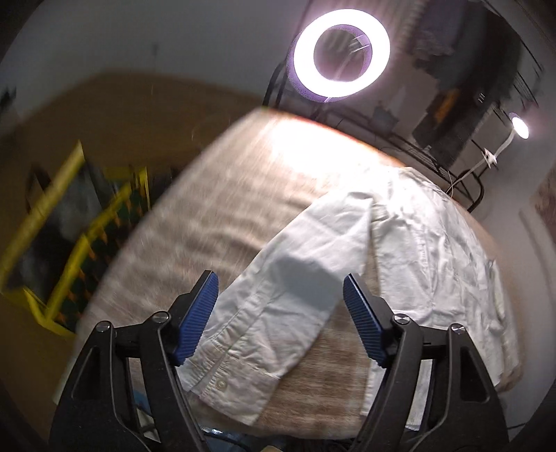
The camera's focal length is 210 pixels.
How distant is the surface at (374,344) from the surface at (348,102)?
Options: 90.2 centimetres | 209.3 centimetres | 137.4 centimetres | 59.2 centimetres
137.4 centimetres

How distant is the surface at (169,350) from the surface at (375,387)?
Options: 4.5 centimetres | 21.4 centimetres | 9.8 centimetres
21.4 centimetres

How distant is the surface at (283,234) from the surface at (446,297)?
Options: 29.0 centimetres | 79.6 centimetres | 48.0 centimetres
29.0 centimetres

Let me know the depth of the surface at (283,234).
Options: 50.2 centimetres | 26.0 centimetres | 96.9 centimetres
26.0 centimetres

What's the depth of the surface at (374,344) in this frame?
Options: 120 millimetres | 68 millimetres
68 millimetres

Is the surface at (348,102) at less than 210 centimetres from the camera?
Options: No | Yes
Yes

